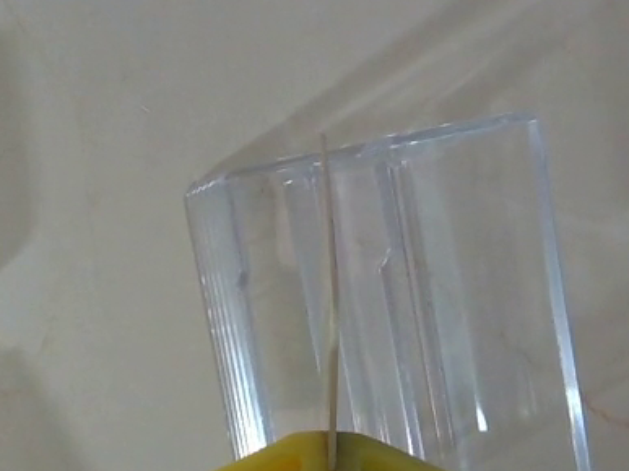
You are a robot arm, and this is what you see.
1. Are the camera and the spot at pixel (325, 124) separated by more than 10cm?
yes
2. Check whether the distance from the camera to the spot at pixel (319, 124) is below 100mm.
no
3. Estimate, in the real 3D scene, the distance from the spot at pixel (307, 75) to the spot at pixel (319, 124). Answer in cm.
1.5cm or so.
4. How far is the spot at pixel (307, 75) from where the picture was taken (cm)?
Around 18.7cm.
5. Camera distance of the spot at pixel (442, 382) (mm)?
Somewhere near 190mm.
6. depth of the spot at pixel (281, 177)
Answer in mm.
About 188mm.
